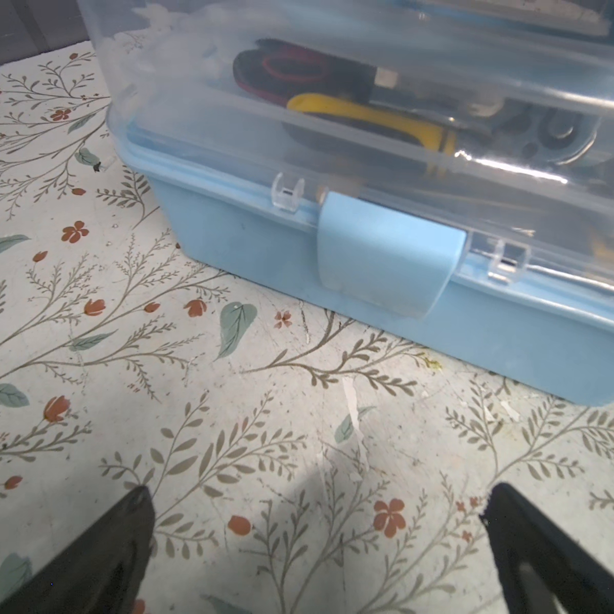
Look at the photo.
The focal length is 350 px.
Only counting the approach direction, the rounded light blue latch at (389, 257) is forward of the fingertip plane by 5.2 centimeters.
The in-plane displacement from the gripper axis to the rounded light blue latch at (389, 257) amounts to 2.5 centimeters to the right and 4.9 centimeters up.
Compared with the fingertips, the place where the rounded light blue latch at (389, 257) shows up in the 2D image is higher.
